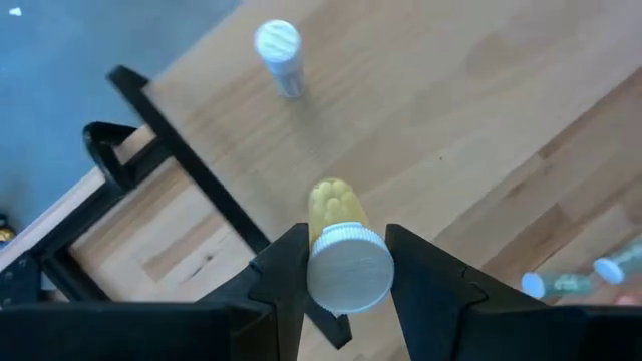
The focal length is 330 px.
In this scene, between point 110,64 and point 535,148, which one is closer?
point 535,148

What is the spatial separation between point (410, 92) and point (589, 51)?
0.116 meters

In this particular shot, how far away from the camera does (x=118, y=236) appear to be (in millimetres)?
360

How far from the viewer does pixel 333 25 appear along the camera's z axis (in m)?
0.206

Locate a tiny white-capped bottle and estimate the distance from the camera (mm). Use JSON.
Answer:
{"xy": [279, 47], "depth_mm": 136}

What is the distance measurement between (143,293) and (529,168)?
0.452 meters

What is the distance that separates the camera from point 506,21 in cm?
20.4

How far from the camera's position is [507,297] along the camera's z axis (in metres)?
0.061

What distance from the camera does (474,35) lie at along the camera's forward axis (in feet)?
0.673

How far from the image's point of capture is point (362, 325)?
36.4cm

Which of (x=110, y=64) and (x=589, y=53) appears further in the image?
(x=110, y=64)

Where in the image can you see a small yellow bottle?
(331,204)

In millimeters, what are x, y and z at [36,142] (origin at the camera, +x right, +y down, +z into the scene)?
(-1061, -149, 1189)

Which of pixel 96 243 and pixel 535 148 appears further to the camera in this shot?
pixel 96 243

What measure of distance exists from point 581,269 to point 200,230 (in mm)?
428

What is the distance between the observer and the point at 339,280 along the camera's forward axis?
0.294 ft

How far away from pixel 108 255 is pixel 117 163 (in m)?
0.109

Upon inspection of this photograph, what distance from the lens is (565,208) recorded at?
35.7 centimetres

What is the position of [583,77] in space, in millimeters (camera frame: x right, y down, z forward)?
(166, -67, 205)
